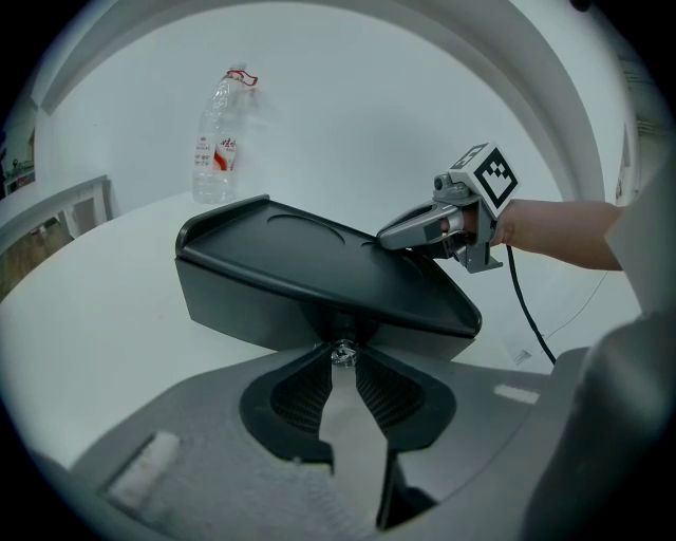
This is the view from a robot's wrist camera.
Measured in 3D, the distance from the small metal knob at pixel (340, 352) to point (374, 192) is 0.35 m.
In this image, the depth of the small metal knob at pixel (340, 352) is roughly 0.10 m.
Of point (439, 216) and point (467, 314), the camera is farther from point (439, 216).
